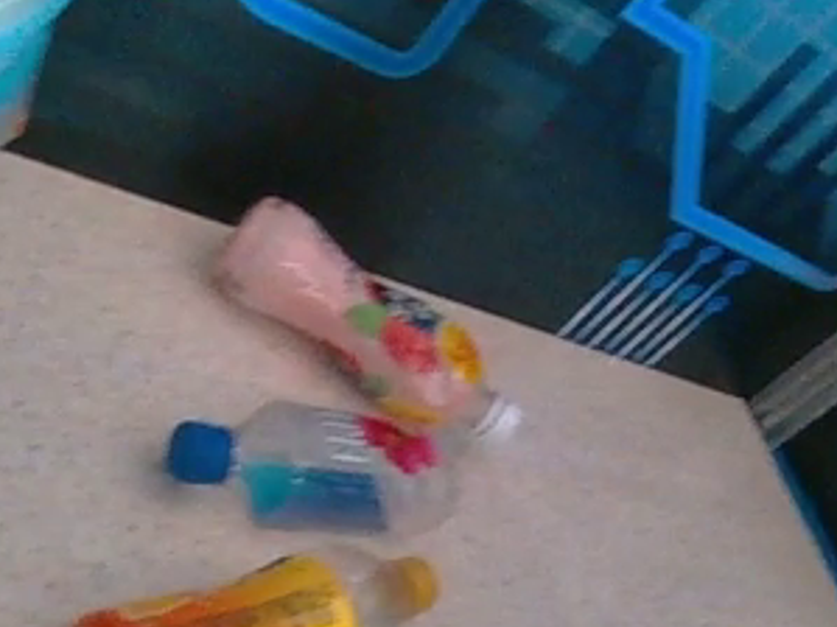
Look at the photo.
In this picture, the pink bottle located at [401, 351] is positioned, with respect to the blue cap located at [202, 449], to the right.
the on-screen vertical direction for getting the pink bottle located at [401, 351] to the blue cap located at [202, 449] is down
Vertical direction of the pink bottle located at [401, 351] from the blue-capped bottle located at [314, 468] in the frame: up
